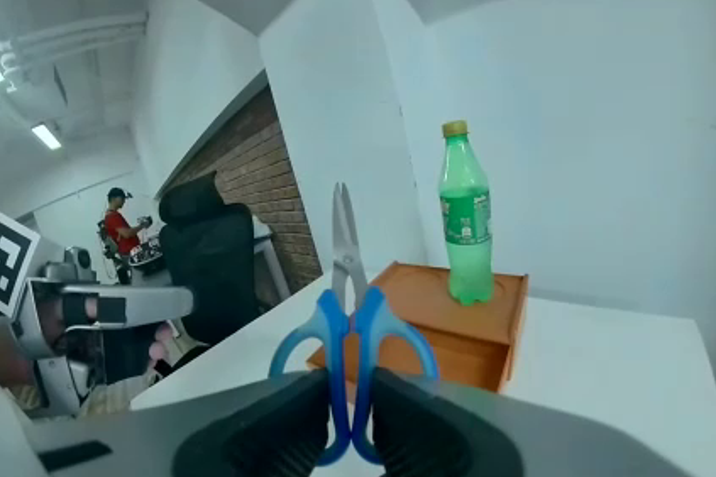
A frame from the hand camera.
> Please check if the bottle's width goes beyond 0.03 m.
Yep.
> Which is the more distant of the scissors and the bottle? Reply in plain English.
When the scissors and the bottle are compared by camera distance, the farther is the bottle.
